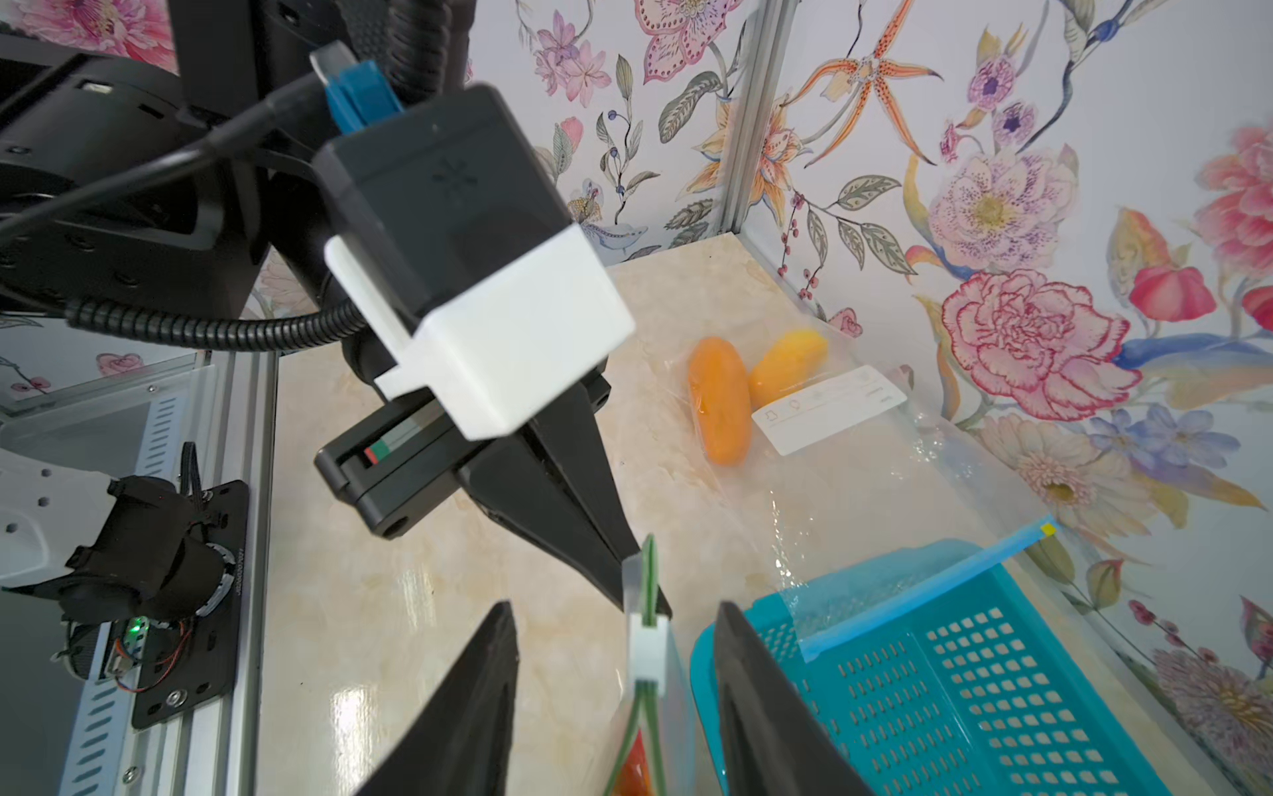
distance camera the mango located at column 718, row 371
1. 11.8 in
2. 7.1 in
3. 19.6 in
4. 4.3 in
3. 19.6 in

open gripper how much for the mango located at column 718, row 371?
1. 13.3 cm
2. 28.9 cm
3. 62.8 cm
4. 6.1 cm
4. 6.1 cm

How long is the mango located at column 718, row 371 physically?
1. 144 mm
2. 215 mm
1. 144 mm

